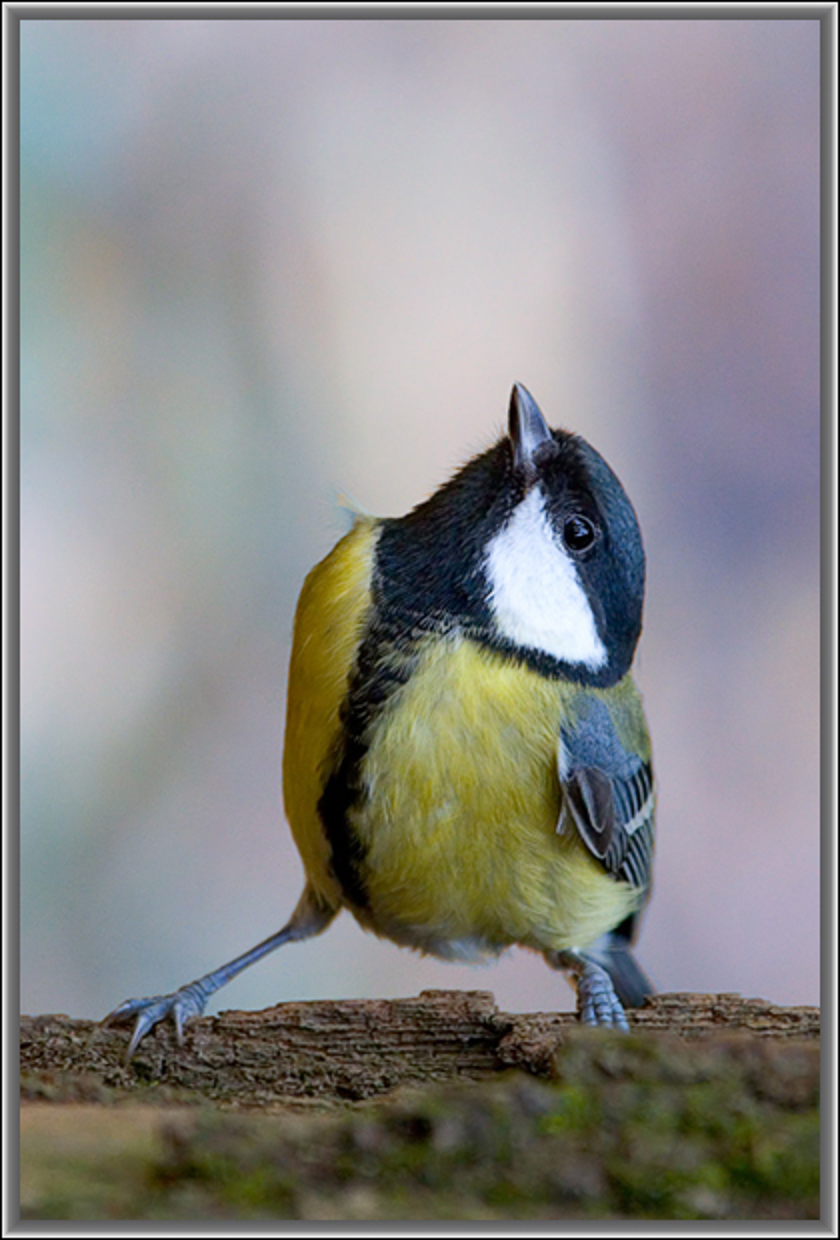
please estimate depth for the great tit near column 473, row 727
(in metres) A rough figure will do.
approximately 0.36 m

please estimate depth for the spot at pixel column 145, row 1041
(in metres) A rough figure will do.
approximately 0.34 m

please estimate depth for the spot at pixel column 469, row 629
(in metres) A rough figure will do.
approximately 0.36 m

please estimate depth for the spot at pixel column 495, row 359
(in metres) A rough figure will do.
approximately 0.49 m

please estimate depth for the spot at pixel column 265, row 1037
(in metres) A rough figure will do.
approximately 0.33 m

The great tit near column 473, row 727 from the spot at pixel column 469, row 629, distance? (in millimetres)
approximately 20 mm

